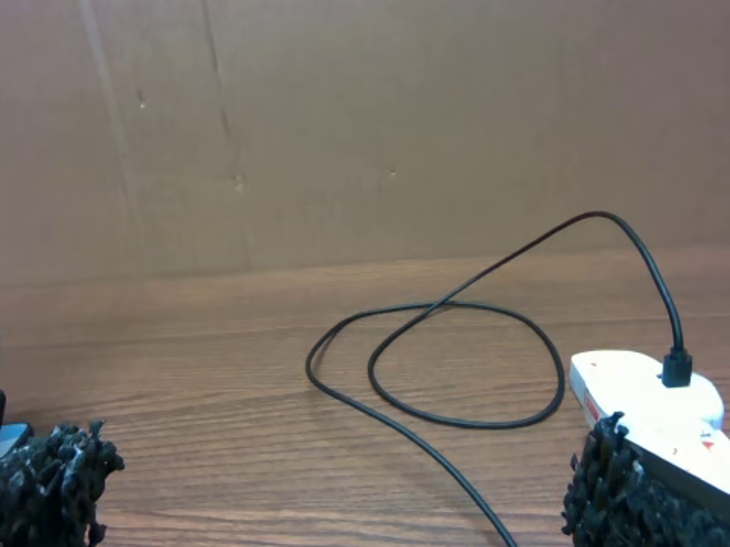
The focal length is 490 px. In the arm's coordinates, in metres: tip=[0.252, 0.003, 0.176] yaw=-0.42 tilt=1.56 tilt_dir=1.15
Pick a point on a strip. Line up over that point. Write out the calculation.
Strip: pixel (665, 418)
Where the gripper would land: below the image
Error right in the image ≈ 0.164 m
Error up in the image ≈ 0.137 m
Image right, in the arm's axes = (cos(yaw), sin(yaw)) = (cos(-0.42), sin(-0.42)) = (0.913, -0.408)
Image up, in the arm's axes = (-sin(yaw), cos(yaw)) = (0.408, 0.913)
Move = error right · image right + error up · image up = 0.164 · (0.913, -0.408) + 0.137 · (0.408, 0.913) = (0.206, 0.058) m
Goal = tip + move = (0.252, 0.003) + (0.206, 0.058) = (0.458, 0.061) m
Distance to move = √(0.206² + 0.058²) = 0.214 m
Already lined up (within 0.02 m)? 0.214 ≥ 0.02, so no
